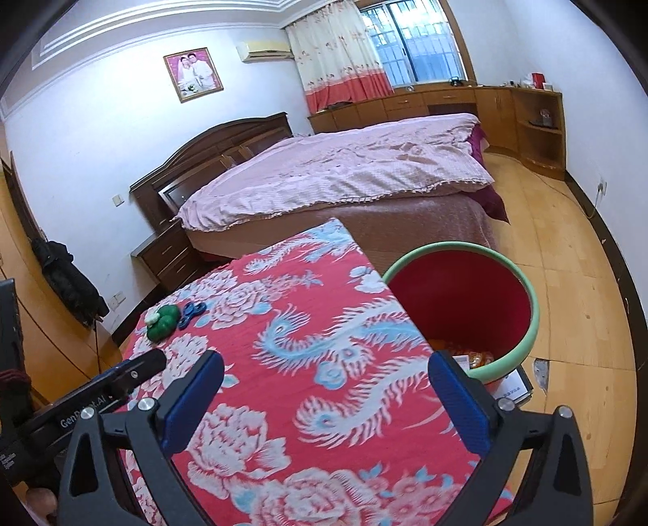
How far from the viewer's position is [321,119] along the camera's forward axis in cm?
297.0

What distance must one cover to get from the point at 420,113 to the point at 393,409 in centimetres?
309.5

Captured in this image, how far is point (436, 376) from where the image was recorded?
0.317 feet

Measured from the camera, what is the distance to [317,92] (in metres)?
2.78

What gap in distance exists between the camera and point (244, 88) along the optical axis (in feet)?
7.01

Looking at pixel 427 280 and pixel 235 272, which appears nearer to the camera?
pixel 427 280

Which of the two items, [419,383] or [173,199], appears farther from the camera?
[173,199]

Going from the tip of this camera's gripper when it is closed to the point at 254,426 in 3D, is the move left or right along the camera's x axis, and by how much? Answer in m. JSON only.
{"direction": "left", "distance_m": 0.077}

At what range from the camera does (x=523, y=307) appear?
264 mm

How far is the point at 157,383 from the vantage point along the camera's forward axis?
31.9cm

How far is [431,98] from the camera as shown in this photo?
2066mm

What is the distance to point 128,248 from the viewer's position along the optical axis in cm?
157.7

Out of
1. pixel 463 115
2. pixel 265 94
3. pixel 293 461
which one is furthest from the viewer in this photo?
pixel 265 94

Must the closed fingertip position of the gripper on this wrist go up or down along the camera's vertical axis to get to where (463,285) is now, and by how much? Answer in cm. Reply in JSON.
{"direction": "up", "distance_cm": 2.9}

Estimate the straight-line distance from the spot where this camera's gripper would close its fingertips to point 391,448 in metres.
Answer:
0.12

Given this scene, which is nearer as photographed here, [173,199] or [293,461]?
[293,461]

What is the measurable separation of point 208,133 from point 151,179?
73.7cm

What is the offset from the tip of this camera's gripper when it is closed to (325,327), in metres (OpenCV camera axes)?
(-0.001, 0.021, 0.175)

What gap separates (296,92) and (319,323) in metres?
3.67

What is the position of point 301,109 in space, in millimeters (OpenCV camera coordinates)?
(-337, -2435, 2890)

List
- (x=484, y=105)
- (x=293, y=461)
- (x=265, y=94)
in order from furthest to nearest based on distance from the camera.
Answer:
(x=265, y=94) → (x=484, y=105) → (x=293, y=461)

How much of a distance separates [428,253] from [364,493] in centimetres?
35.2

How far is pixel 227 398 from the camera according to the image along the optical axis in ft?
0.86

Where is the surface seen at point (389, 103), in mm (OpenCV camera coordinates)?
(782, -2144, 2366)

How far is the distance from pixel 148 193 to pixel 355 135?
6.008 ft

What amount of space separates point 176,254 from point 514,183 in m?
2.71

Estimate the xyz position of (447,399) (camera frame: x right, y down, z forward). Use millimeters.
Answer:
(50, 48, 84)
